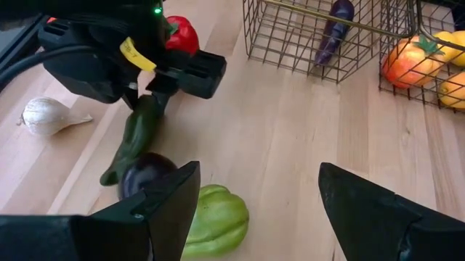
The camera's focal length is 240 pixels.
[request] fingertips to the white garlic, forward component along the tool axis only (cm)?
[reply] 15.9
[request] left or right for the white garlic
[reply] left
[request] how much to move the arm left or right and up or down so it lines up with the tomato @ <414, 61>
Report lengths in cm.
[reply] right 24.9, up 3.8
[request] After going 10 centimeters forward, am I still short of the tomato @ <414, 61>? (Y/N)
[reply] Y.
